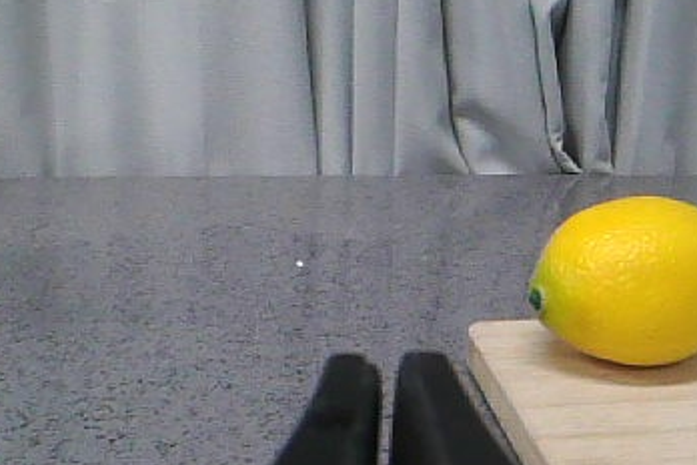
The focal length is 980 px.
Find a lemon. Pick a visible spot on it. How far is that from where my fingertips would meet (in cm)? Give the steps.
Where the fingertips would meet: pixel (386, 422), depth ≈ 11.6 cm
Lemon: pixel (637, 281), depth ≈ 36.3 cm
Ahead = object depth − fingertip depth = 36.3 − 11.6 = 24.7 cm
Right of the fingertips ≈ 9.1 cm
Down from the fingertips ≈ 1.8 cm
Distance = √(ahead² + right² + down²) = √(24.7² + 9.1² + 1.8²) = 26.4 cm
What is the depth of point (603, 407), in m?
0.358
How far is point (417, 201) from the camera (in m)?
0.688
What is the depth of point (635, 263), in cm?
36.5
